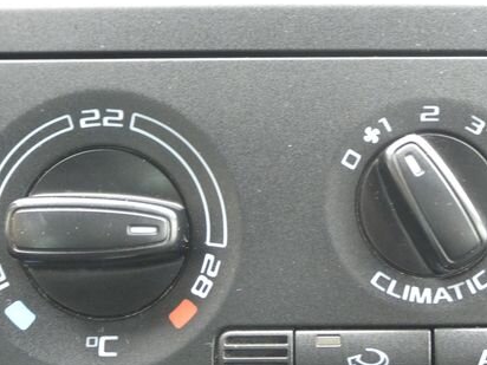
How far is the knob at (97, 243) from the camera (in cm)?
18.4
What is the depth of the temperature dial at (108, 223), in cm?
18.4
